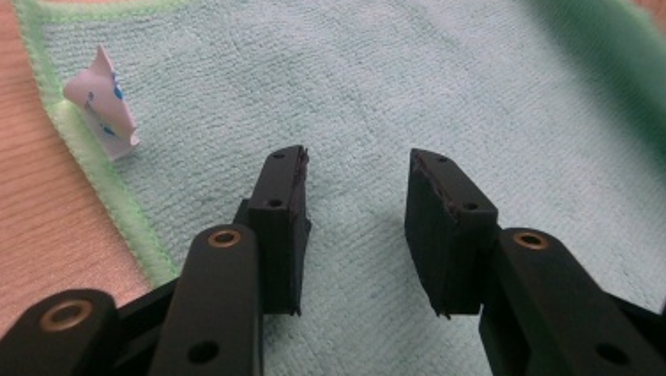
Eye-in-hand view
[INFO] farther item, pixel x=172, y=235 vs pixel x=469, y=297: pixel x=172, y=235
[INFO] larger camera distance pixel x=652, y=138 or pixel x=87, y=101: pixel x=652, y=138
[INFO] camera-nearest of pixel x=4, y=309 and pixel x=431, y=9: pixel x=4, y=309
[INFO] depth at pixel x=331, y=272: 0.106 m
